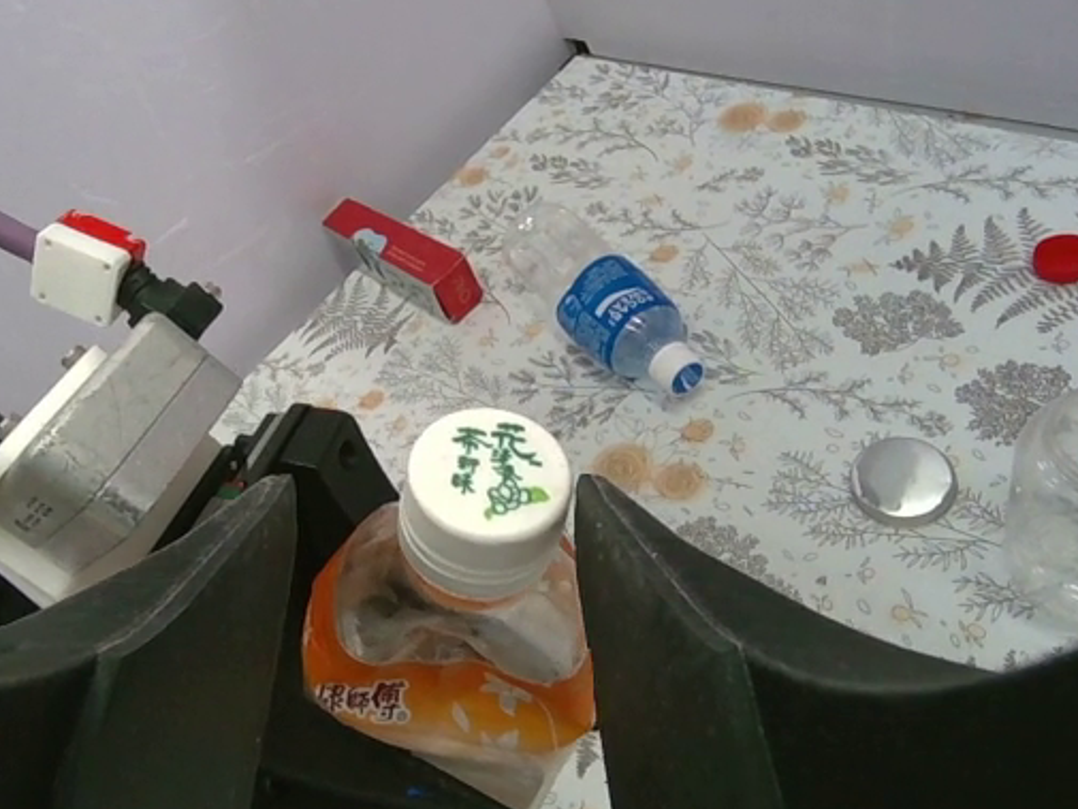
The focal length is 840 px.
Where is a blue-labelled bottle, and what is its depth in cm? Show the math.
Position in the image: (617, 316)
Edge pixels: (571, 338), (638, 270)
Size in pixels = √((638 − 571)² + (338 − 270)²) = 95 px
Real size ≈ 6.7 cm
Distance = focal length × real size / size in pixels = 840 × 6.7 / 95 = 59.2 cm
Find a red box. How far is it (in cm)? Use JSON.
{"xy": [400, 259], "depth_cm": 72.6}
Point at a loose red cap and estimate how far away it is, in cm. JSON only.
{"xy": [1061, 255], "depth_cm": 50.4}
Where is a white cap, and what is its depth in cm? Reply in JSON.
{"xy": [483, 472], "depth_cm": 14.7}
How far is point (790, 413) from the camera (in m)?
0.532
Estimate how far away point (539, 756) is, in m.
0.189
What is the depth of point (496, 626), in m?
0.170
